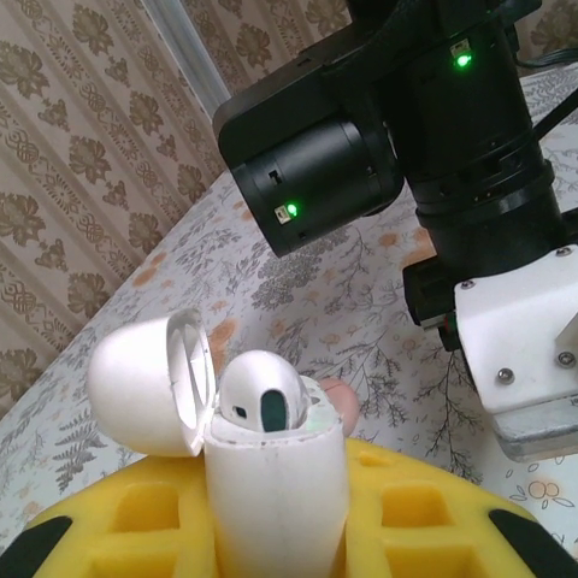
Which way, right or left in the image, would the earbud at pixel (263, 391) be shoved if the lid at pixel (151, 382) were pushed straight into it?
Right.
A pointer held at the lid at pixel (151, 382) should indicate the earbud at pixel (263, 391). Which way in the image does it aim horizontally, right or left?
Right.
